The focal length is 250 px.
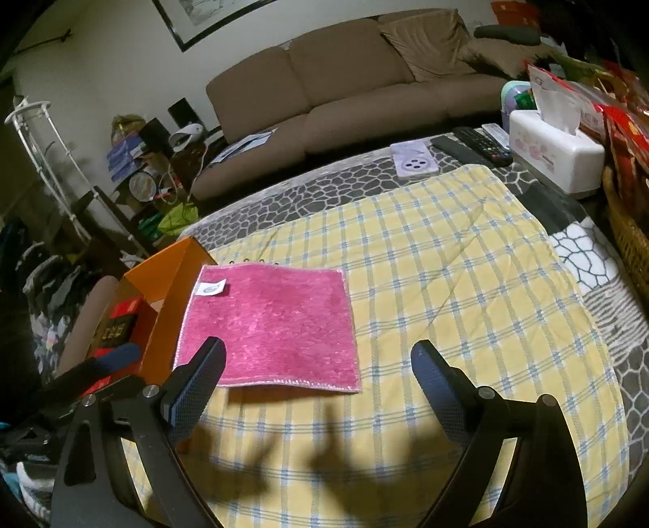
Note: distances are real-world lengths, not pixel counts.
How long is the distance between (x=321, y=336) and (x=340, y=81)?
1464mm

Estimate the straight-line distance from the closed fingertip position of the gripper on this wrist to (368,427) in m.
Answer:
0.115

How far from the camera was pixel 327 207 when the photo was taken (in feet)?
1.408

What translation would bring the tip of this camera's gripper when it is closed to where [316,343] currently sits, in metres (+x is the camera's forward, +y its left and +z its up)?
(0.089, 0.003, -0.030)

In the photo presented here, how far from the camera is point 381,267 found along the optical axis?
0.290 metres

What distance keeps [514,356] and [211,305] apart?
0.964 feet

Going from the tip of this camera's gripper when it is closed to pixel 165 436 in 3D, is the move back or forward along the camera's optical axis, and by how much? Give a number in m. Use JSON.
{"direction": "back", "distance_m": 0.081}

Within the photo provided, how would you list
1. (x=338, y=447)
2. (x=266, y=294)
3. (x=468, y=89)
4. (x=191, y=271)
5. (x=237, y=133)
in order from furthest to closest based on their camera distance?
(x=237, y=133) > (x=468, y=89) > (x=191, y=271) > (x=266, y=294) > (x=338, y=447)

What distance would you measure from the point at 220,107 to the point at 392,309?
170.1 cm

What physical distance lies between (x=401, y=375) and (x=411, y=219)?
210 millimetres

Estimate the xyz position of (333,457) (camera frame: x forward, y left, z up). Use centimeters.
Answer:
(16.9, -1.3, -15.9)

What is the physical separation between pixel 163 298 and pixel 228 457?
0.374 metres

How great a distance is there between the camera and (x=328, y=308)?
0.255 meters

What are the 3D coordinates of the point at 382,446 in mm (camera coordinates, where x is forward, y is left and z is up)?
(161, -52, -144)

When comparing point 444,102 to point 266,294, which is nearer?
point 266,294

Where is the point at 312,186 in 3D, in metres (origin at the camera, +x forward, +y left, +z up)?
(0.506, 0.014, 0.174)

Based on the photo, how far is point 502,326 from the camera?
18.2 centimetres

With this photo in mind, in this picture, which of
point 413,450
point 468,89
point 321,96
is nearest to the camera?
point 413,450

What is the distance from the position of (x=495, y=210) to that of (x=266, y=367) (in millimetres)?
329

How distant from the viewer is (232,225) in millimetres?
535

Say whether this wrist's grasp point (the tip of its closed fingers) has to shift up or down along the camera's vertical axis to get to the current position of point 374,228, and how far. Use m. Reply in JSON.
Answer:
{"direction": "up", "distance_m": 0.094}

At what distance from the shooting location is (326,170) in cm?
53.4

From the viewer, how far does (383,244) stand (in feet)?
1.028

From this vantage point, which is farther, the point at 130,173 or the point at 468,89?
the point at 130,173

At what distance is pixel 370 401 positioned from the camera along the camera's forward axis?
7.62 inches

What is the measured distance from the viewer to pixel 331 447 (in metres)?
0.176
